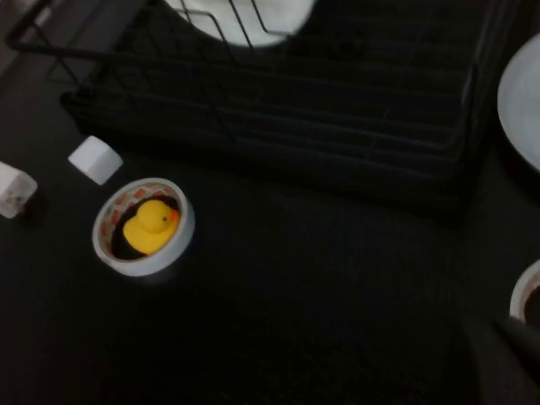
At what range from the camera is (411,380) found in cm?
37.1

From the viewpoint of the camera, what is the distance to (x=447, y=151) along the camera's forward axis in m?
0.446

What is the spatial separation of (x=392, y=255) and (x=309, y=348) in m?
0.095

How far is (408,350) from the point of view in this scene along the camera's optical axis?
381 millimetres

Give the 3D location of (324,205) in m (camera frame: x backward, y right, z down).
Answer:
(-0.464, 0.046, 0.002)

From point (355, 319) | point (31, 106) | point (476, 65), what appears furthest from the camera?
point (31, 106)

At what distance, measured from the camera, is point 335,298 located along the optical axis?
1.366ft

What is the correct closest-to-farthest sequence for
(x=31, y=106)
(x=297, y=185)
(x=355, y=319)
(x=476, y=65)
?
(x=476, y=65)
(x=355, y=319)
(x=297, y=185)
(x=31, y=106)

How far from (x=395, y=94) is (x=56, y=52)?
0.294 meters

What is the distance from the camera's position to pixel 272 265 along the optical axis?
1.466 feet

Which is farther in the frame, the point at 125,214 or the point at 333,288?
the point at 125,214

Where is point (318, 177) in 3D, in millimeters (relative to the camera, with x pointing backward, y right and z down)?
(-475, 42, -22)

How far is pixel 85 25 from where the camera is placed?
0.697m

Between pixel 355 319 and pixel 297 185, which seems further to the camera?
pixel 297 185

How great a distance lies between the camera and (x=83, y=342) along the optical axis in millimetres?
458

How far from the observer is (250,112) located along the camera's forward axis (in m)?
0.528

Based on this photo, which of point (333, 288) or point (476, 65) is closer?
point (476, 65)

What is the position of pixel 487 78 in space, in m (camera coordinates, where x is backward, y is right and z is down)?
(-0.450, 0.175, -0.100)

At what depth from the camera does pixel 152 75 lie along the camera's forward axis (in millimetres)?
604

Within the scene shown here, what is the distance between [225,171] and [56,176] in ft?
0.632

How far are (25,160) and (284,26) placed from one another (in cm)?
31.3

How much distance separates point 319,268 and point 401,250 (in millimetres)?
64

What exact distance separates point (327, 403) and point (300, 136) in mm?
231
